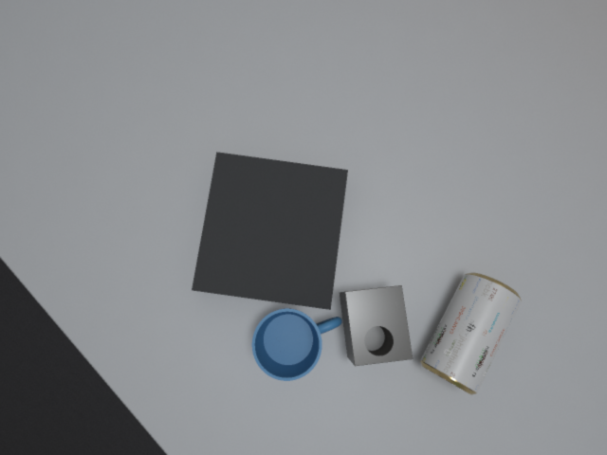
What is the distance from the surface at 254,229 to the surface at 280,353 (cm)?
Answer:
14.9 cm
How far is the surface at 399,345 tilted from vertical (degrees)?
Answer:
90 deg
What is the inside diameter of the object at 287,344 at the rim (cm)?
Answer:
6.9 cm
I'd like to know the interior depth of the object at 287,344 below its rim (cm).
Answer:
5.3 cm
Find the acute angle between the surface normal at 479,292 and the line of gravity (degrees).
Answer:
38 deg
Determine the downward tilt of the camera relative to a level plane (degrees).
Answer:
80 deg
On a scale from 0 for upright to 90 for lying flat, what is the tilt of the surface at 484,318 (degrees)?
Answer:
81 deg
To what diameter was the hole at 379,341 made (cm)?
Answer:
3.1 cm
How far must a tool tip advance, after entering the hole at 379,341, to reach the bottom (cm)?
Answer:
4.7 cm
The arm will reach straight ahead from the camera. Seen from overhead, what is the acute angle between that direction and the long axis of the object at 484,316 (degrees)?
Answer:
26 deg
